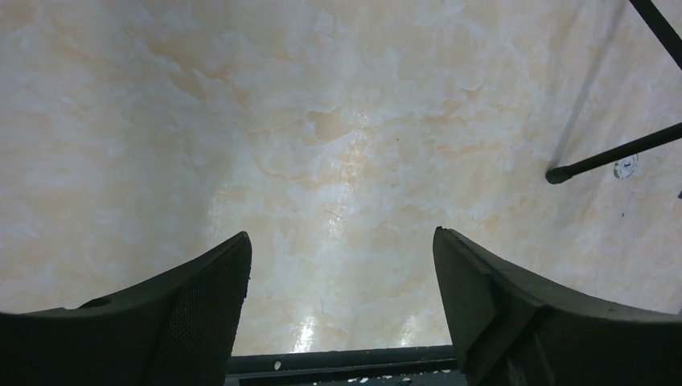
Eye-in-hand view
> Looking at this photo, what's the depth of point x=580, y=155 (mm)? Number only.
422
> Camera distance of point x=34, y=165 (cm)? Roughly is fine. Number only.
24
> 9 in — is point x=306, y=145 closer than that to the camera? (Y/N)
N
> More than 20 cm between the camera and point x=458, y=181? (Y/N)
Y
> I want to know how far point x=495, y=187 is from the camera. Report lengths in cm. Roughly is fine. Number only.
39
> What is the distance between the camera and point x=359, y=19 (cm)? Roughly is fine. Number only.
28
